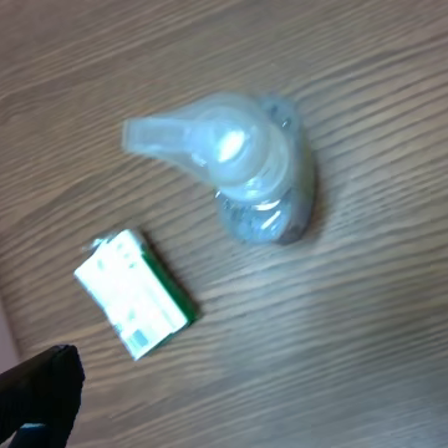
how far is the bottle in front of gripper along the direction its pointing
In cm, please.
About 8.0 centimeters along the axis.

Test item: indicate whether the bottle is located left or right of the gripper.
Left, I think.

Measure how far the bottle sits above or below the gripper's centerline in the wrist view. In cm, please.
Should be 3.7 centimeters up.

